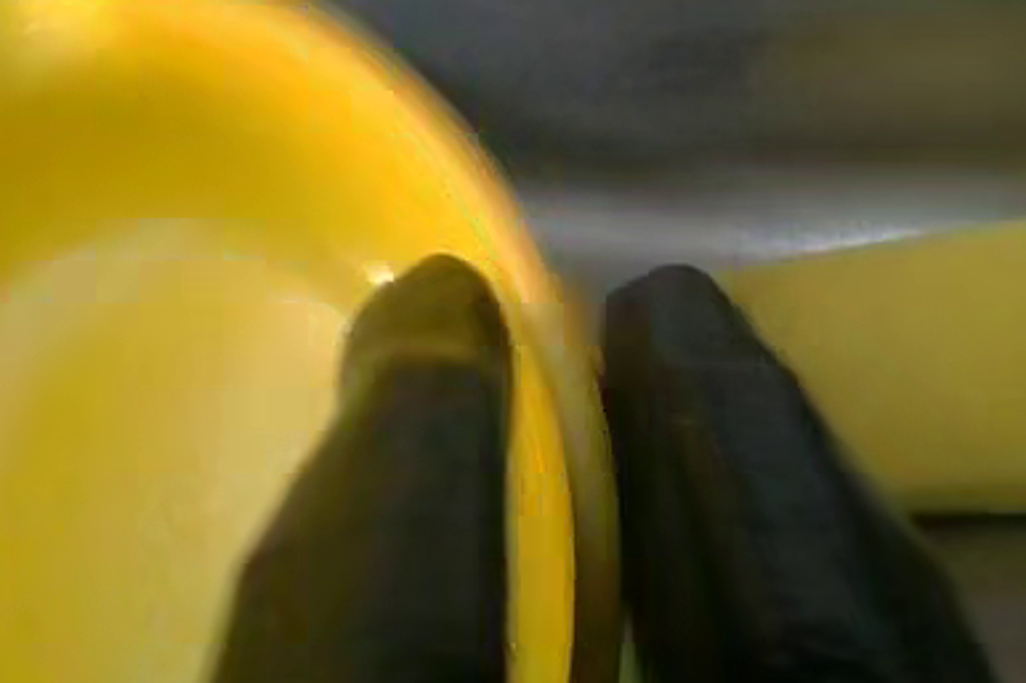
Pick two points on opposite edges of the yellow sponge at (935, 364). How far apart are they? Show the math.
Actual span ≈ 6.7 cm
Edges: (914, 237), (961, 514)
Apparent span = √((961 − 914)² + (514 − 237)²) = 281 px
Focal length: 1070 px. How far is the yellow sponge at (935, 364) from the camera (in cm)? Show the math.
Distance = focal length × actual span ÷ apparent span = 1070 × 6.7 ÷ 281 = 25.5 cm
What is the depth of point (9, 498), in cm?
14.4
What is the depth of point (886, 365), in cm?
24.6
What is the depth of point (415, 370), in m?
0.07
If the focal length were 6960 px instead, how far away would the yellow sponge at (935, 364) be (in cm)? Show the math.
Distance = focal length × actual span ÷ apparent span = 6960 × 6.7 ÷ 281 = 166.0 cm
